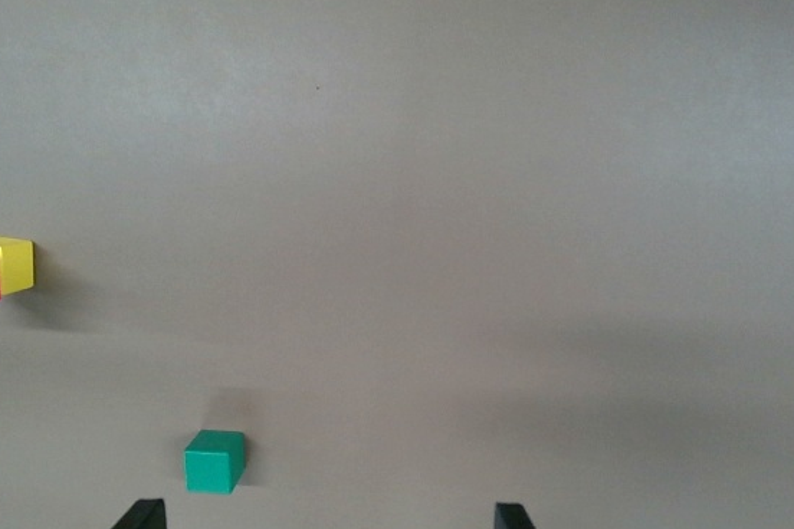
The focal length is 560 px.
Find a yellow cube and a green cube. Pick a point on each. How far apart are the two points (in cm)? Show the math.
Yellow cube: pixel (0, 262), depth ~ 54.1 cm
Green cube: pixel (215, 463), depth ~ 58.1 cm
Gap across the image ~ 28.8 cm
Depth gap = 58.1 - 54.1 = 4.0 cm
Straight-line distance = sqrt(gap across the image**2 + depth gap**2) = sqrt(28.8**2 + 4.0**2) = 29.1 cm
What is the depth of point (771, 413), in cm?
57.4
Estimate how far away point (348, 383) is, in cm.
59.9
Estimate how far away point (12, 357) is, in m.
0.619
